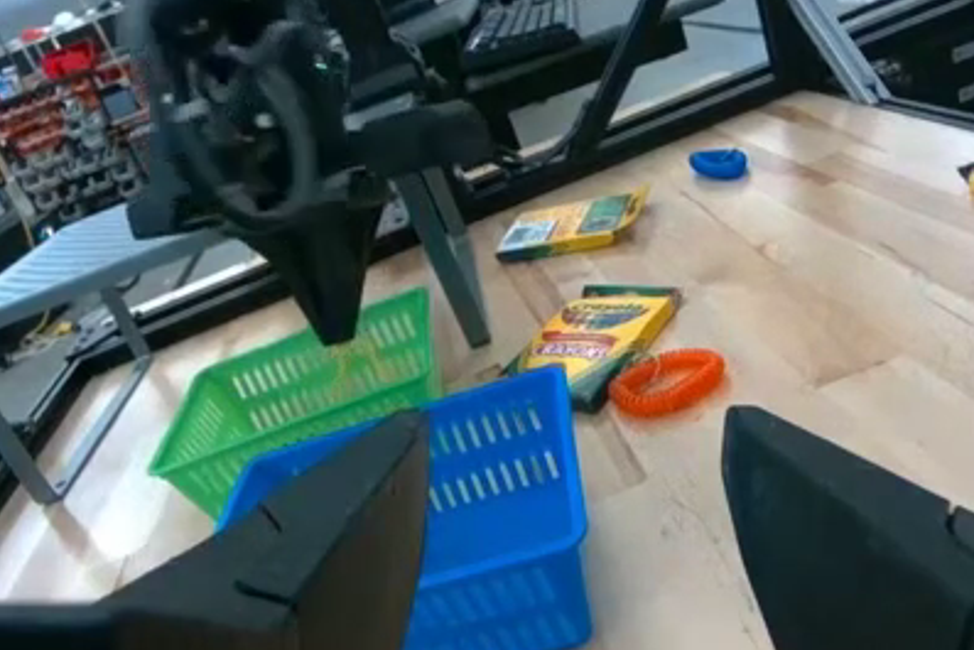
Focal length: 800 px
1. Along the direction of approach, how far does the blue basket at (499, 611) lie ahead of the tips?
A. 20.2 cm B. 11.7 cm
B.
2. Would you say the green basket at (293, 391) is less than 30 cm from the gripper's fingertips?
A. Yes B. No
B.
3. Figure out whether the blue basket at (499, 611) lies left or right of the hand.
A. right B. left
B.
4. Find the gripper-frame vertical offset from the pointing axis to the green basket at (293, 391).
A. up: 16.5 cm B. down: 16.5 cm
B.
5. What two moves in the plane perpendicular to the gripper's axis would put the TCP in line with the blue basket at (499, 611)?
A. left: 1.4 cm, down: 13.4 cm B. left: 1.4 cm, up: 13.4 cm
A.
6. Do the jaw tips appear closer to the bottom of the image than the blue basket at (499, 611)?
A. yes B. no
B.
